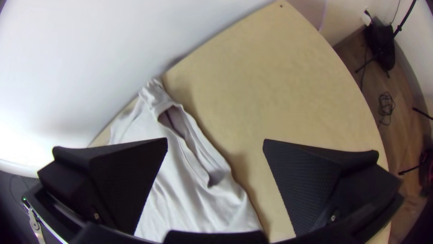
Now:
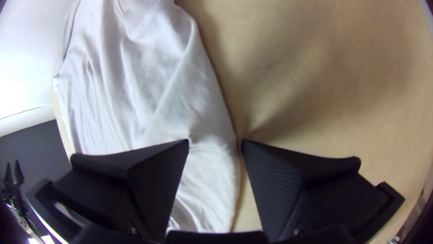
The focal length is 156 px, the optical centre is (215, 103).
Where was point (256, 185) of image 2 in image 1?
on the gripper
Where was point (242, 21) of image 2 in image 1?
[266, 190]
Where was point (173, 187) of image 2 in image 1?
on the gripper
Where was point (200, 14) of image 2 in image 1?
[247, 186]
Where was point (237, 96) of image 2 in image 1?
[264, 216]
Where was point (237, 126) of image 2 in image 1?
[264, 226]
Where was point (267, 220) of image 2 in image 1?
on the gripper
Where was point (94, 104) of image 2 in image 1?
[164, 210]
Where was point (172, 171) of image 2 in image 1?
on the gripper
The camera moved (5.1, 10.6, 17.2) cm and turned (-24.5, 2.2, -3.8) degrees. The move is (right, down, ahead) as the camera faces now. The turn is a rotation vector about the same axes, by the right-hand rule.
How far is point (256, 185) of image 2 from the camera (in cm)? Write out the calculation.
Match in image 1: it moves with the camera, so can't triangulate
Depth by eye ≈ 8.0 cm
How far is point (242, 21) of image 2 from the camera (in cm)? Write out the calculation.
Match in image 1: (266, 190)
Lens distortion: too large to triangulate
Depth by eye ≈ 9.8 cm
